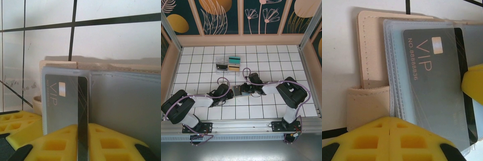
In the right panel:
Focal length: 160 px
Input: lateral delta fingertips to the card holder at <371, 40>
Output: 11 mm to the left
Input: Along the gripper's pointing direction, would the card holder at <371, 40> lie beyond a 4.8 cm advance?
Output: nope
